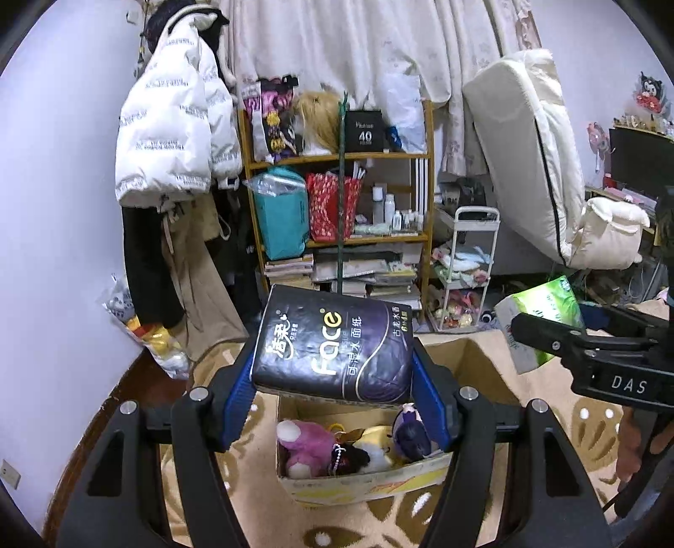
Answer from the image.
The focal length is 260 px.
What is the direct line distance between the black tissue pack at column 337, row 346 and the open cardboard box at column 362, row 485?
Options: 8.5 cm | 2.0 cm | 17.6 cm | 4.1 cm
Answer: 17.6 cm
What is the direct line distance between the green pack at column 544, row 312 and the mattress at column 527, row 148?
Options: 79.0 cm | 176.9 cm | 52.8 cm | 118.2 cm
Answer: 79.0 cm
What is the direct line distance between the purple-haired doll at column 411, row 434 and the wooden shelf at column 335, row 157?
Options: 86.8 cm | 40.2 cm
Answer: 86.8 cm
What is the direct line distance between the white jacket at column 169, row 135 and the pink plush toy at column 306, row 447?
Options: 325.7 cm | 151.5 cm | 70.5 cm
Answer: 70.5 cm
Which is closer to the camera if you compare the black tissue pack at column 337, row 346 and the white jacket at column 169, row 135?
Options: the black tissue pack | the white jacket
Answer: the black tissue pack
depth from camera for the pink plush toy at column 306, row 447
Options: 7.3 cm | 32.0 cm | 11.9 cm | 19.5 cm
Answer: 19.5 cm
